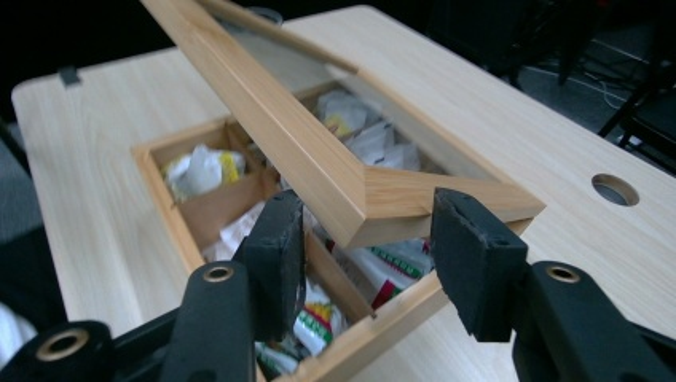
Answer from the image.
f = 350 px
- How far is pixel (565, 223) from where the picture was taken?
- roughly 35.6cm
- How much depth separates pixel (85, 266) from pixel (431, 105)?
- roughly 19.1cm
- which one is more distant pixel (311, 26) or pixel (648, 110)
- pixel (648, 110)
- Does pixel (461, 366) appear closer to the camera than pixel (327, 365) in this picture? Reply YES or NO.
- NO
